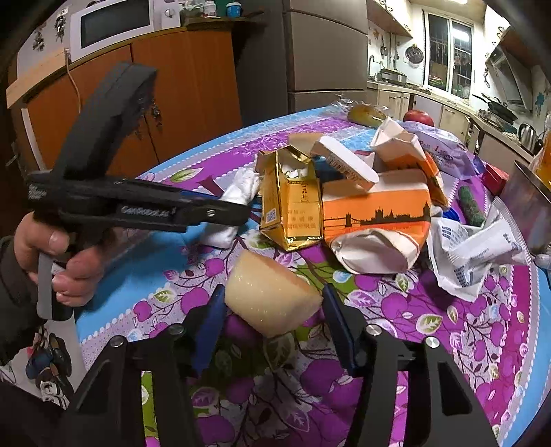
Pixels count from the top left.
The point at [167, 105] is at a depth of twenty-two inches.
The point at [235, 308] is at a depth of four inches.
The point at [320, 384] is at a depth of four inches.
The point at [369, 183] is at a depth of five inches.
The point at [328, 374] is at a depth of four inches.
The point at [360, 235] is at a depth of five inches.
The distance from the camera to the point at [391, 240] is five inches.
